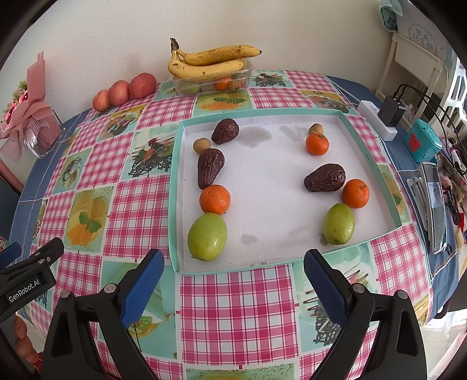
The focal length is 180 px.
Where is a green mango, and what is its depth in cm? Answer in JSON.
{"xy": [208, 231], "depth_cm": 17.0}
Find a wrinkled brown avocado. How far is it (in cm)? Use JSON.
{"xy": [328, 177], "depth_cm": 19.5}
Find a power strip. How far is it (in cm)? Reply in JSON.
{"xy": [367, 108], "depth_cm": 28.9}
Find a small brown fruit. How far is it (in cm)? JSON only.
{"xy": [201, 144], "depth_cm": 24.1}
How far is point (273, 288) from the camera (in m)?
0.171
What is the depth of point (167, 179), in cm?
24.6
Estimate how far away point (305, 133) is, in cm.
26.9
